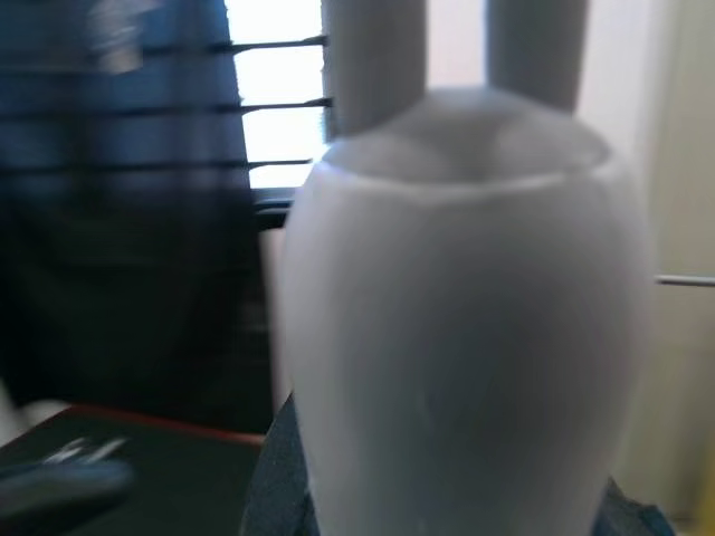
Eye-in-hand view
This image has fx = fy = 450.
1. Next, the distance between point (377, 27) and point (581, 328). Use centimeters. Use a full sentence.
distance from point (377, 27) to point (581, 328) is roughly 7 cm
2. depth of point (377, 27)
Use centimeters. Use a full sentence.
From the lens, point (377, 27) is about 9 cm away.
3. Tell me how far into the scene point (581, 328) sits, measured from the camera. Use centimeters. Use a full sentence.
From the lens, point (581, 328) is about 7 cm away.
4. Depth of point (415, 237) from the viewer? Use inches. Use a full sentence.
Point (415, 237) has a depth from the camera of 3 in.
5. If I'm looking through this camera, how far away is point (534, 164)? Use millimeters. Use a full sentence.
Seen from the camera, point (534, 164) lies at a depth of 74 mm.
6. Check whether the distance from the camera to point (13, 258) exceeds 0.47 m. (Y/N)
Y.
